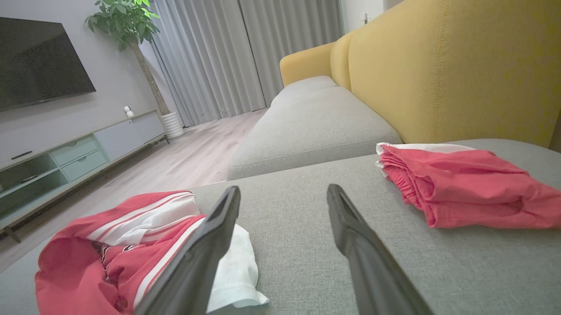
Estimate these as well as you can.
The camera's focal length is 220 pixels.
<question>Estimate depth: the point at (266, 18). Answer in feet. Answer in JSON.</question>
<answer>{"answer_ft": 10.5}</answer>
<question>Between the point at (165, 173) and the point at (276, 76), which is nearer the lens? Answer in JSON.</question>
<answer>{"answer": "point at (165, 173)"}</answer>
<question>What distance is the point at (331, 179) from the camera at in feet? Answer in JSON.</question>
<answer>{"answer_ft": 1.2}</answer>
